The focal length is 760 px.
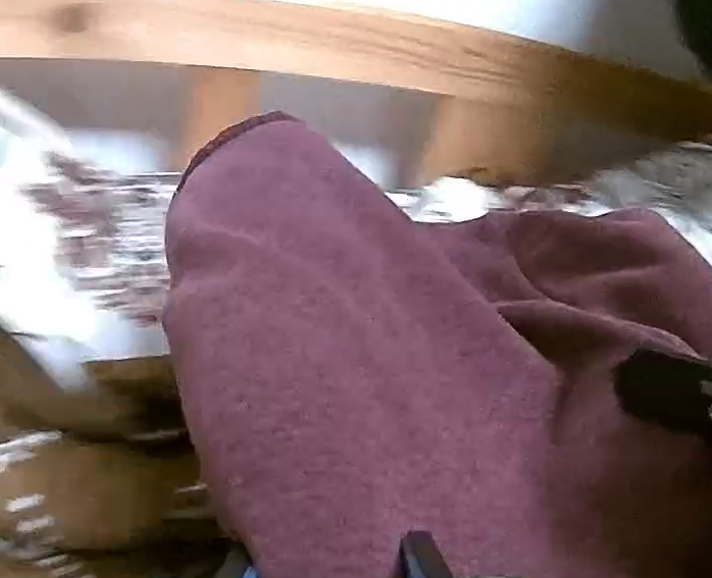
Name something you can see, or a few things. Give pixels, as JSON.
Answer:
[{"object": "maroon fleece garment", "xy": [377, 356]}]

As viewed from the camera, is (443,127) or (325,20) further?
(443,127)

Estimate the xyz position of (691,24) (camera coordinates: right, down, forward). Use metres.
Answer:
(0.206, -0.167, 0.419)

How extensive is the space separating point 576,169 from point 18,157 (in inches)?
17.23

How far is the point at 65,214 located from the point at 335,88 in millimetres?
216

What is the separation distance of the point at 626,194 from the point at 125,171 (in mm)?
362

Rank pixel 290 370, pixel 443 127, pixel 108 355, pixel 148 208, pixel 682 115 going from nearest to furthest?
1. pixel 290 370
2. pixel 108 355
3. pixel 148 208
4. pixel 443 127
5. pixel 682 115

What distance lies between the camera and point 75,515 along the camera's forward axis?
0.273 metres

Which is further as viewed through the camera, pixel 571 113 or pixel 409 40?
pixel 571 113

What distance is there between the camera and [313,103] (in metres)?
0.543

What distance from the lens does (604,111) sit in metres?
0.603

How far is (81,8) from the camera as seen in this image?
0.422m

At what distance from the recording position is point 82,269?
1.362 ft

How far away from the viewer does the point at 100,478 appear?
0.936ft

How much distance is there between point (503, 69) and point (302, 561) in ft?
1.590

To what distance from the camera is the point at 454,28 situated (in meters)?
0.523

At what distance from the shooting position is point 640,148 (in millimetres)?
636

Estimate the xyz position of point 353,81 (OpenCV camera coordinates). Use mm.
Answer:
(-1, -144, 512)
